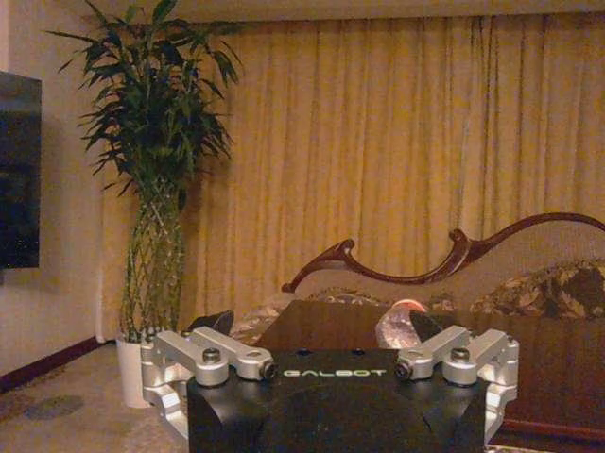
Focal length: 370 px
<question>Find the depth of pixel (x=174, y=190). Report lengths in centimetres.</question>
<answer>It's about 200.4 centimetres away.</answer>
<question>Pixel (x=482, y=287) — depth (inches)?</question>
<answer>I'd estimate 70.7 inches.</answer>
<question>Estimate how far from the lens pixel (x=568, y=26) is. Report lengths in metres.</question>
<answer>Somewhere near 2.323 metres.</answer>
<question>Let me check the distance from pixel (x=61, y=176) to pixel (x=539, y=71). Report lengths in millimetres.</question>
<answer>Somewhere around 3101 millimetres.</answer>
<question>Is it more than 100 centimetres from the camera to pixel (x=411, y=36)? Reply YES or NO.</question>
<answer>YES</answer>
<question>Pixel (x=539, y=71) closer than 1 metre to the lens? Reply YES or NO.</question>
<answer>NO</answer>
